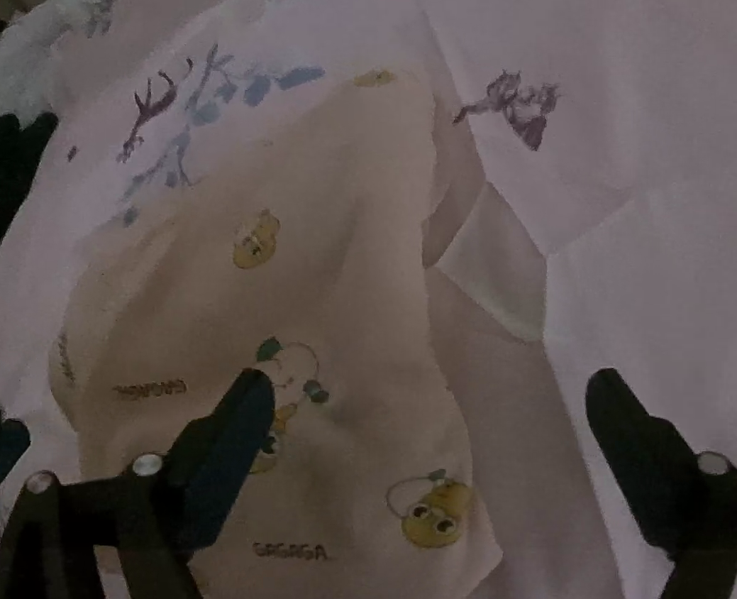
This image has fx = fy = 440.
**distance from camera to the point at 574,249?
A. 6.3 cm
B. 13.5 cm
C. 9.3 cm
D. 4.4 cm**
B.

**Could you estimate how far the point at 394,111 is from the camera?
A. 29.0 cm
B. 18.3 cm**
B.

**Need to know how much deeper the point at 399,304 is than the point at 207,490.
A. 12.1 cm
B. 7.0 cm**
B.

**the depth at the point at 229,55?
A. 32.6 cm
B. 20.9 cm**
A.

**Please tell me the depth of the point at 513,543 as seen from the camera.
A. 10.9 cm
B. 4.6 cm
C. 7.1 cm
D. 16.8 cm**
A.

**Does the gap between the lens and the point at 496,473 exceed 6 cm?
A. No
B. Yes**
B.

**Estimate, in the real 3D scene, the distance from the point at 399,304 to the point at 394,111.
A. 19.4 cm
B. 9.3 cm**
B.

